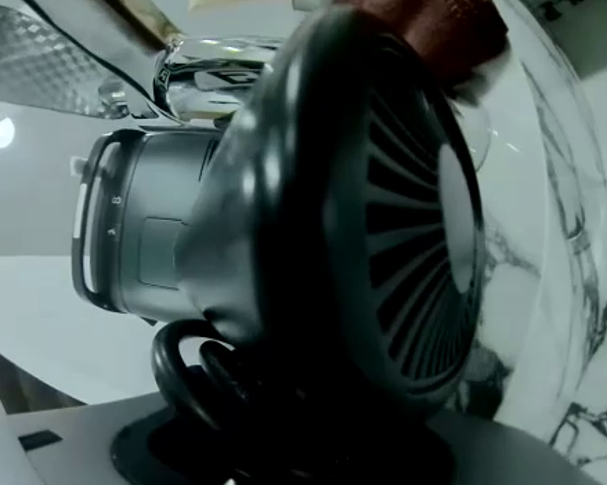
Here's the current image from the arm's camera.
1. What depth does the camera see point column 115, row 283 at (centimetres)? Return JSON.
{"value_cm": 38.5}
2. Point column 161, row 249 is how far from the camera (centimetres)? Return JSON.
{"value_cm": 39.9}
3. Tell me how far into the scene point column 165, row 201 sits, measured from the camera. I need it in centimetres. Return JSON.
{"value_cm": 40.9}
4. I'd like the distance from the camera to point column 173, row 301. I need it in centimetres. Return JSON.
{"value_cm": 40.8}
